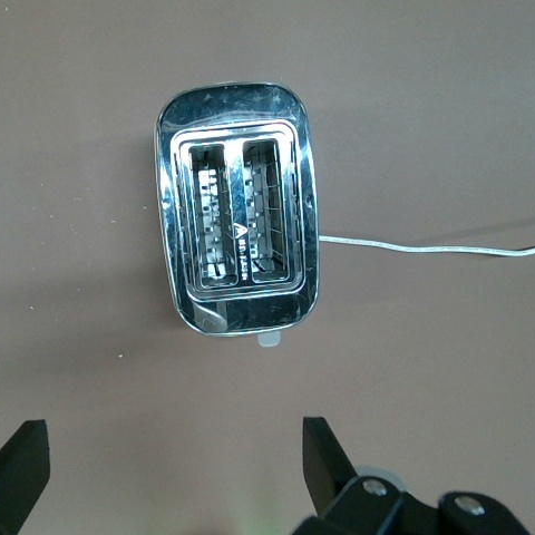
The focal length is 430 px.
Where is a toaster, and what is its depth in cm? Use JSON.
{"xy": [235, 240], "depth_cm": 43.8}
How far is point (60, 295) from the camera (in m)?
0.62
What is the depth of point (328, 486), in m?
0.12
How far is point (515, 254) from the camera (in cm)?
61.2
